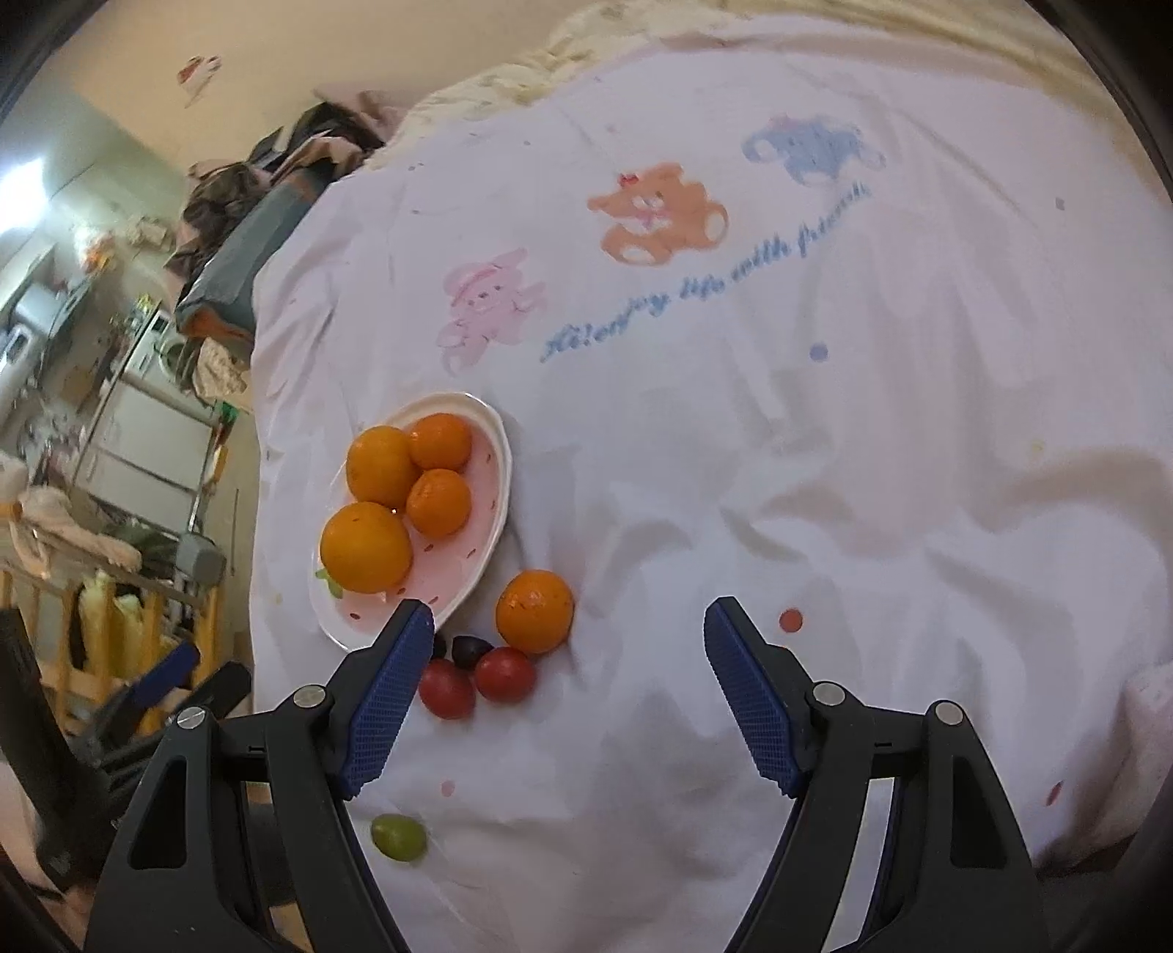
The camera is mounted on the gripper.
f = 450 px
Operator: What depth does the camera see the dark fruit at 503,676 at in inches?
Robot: 8.5 inches
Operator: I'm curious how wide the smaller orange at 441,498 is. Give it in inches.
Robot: 1.7 inches
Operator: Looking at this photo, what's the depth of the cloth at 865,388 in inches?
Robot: 7.3 inches
